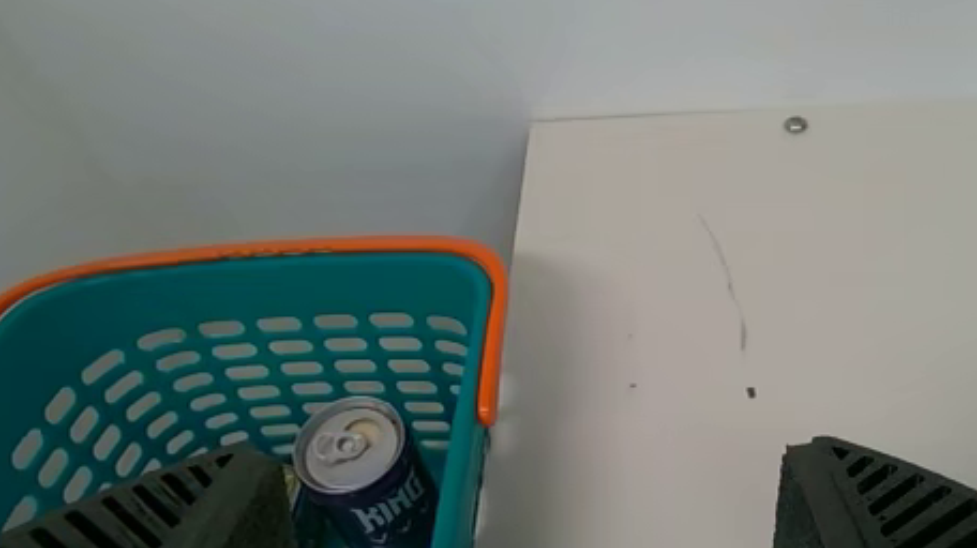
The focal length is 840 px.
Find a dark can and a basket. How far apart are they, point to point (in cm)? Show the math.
Dark can: pixel (380, 499), depth ~ 39.6 cm
Basket: pixel (466, 531), depth ~ 34.1 cm
Offset across the image ~ 4.9 cm
Depth offset = 39.6 - 34.1 = 5.5 cm
Straight-line distance = sqrt(offset across the image**2 + depth offset**2) = sqrt(4.9**2 + 5.5**2) = 7.4 cm
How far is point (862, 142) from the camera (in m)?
0.506
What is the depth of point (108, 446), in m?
0.478
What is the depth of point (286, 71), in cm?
53.5
